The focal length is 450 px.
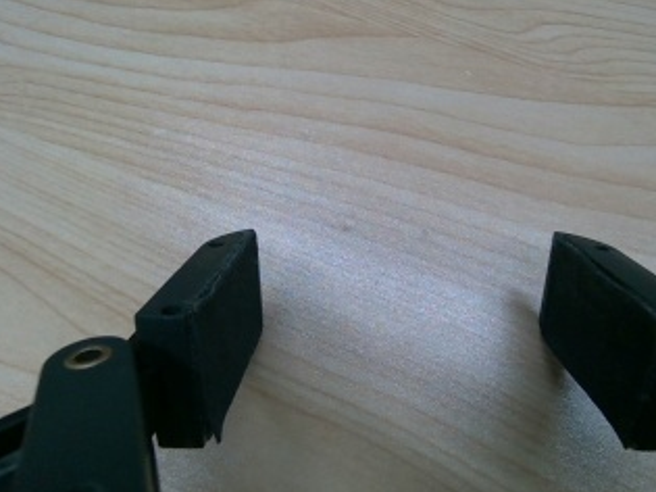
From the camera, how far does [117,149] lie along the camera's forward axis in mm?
135

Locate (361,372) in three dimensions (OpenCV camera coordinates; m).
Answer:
(0.007, 0.028, 0.099)

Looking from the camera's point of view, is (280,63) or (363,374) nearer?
(363,374)

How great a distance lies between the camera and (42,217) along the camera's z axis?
12.5cm

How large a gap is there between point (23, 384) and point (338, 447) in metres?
0.070

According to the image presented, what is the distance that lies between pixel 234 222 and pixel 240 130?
32mm

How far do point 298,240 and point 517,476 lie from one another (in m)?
0.071

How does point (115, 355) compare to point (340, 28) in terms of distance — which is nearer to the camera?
point (115, 355)

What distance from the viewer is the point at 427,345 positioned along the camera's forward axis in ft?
0.330

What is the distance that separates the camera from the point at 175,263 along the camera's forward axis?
11.5 centimetres

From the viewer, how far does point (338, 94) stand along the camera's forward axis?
0.140 metres

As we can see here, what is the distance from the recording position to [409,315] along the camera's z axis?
4.11 inches

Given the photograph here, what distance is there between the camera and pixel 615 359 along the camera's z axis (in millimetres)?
66

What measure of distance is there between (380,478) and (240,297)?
4.6cm

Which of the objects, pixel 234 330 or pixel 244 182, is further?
pixel 244 182

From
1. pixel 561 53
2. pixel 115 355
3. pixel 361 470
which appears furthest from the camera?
pixel 561 53

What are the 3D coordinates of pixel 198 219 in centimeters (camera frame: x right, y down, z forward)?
(-3.3, -0.7, 12.1)

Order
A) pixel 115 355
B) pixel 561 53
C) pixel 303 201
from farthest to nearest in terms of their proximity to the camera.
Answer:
pixel 561 53 > pixel 303 201 > pixel 115 355

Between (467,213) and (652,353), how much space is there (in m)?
0.063

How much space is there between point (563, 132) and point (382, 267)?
70 millimetres

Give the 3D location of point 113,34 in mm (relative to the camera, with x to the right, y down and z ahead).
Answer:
(-73, -72, 161)

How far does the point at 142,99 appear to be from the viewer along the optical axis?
14.5cm

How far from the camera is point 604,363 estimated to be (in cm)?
6.9
